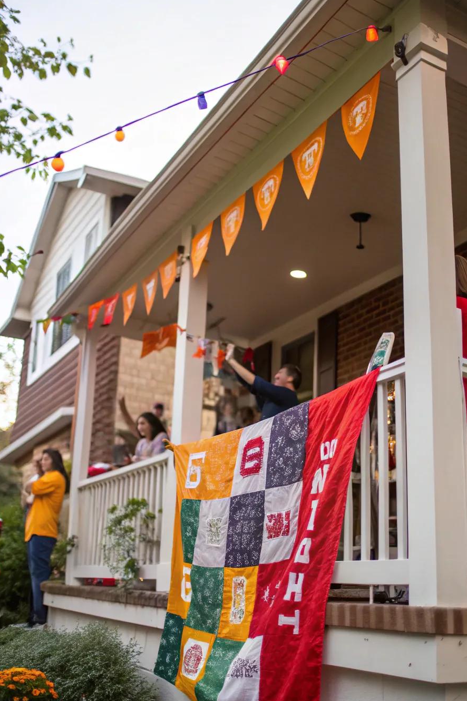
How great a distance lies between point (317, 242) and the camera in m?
7.01

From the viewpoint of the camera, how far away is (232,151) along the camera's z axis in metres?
5.67

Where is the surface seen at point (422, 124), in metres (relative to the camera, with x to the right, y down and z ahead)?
(0.99, -1.18, 3.82)

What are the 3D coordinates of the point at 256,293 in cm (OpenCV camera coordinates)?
(26, -65, 837)

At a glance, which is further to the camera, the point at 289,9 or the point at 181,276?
the point at 181,276

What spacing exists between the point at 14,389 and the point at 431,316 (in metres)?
29.9

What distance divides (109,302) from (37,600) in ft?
11.5

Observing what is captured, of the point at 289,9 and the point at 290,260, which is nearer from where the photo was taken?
the point at 289,9

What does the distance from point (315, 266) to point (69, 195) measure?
408 inches

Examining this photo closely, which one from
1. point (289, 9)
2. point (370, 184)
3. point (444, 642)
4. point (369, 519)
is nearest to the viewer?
point (444, 642)

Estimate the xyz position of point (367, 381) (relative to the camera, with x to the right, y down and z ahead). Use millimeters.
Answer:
(691, 162, 3753)

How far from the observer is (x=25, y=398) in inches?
664

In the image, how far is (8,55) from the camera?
19.8 feet

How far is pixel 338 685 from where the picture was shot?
138 inches

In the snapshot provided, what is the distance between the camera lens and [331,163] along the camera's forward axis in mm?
5705

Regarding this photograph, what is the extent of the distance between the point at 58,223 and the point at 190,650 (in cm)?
1409

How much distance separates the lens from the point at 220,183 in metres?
6.09

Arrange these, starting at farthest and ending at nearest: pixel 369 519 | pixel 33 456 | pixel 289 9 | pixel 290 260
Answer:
pixel 33 456 → pixel 290 260 → pixel 289 9 → pixel 369 519

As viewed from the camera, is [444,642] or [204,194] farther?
[204,194]

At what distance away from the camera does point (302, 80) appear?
4829 millimetres

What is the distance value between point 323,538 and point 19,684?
234cm

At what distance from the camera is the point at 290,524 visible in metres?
3.94

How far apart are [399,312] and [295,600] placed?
4.20 metres
